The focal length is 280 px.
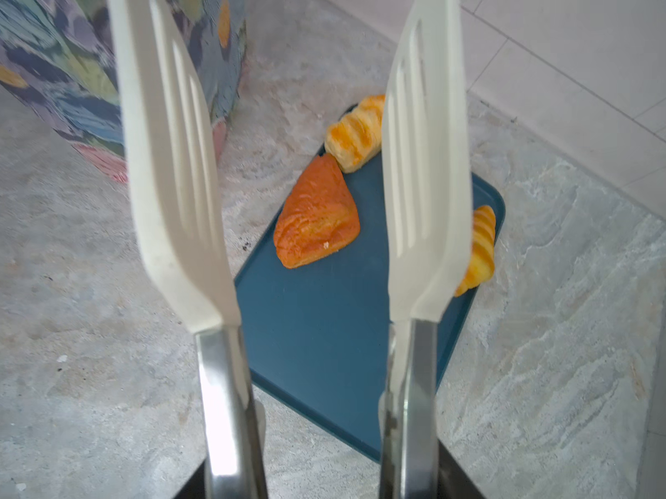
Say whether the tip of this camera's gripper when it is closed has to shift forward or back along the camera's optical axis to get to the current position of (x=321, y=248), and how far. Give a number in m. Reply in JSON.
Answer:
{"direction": "forward", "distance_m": 0.244}

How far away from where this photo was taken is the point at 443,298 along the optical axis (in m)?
0.064

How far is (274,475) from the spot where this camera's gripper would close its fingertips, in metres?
0.267

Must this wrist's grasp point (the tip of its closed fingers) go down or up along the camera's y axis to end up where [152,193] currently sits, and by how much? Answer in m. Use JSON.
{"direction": "up", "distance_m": 0.066}

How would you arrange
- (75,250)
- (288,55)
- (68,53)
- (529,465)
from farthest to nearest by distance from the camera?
(288,55), (529,465), (75,250), (68,53)

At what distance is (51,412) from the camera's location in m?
0.262

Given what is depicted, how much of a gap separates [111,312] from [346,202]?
11.30 inches

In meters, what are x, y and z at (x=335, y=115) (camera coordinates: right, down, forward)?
(0.002, -0.180, 0.421)

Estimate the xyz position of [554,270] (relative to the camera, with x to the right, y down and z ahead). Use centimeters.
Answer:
(32.9, 3.1, 42.8)

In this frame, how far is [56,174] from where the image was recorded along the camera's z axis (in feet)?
1.057

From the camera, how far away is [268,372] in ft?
1.013

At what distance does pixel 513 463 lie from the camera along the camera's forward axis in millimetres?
341

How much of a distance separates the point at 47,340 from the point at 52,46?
267 mm

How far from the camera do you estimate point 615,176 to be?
50.6 centimetres

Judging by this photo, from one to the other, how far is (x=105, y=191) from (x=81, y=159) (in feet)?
0.160

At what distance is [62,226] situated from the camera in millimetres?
309

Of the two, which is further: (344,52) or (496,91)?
(496,91)

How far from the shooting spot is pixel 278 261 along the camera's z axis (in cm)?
34.4

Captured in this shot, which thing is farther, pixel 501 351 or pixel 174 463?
pixel 501 351

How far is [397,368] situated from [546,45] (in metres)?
0.531

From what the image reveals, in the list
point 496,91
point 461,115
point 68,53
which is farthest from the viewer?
point 496,91

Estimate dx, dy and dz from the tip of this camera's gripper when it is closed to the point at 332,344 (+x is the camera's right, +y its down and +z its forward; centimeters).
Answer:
(0.3, 5.1, 24.0)

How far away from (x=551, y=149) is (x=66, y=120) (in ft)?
2.093

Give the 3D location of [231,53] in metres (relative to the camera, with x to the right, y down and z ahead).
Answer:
(-0.113, -0.200, 0.318)

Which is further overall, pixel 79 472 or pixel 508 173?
pixel 508 173

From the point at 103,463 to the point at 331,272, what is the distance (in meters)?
0.301

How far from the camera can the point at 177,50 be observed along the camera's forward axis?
0.216ft
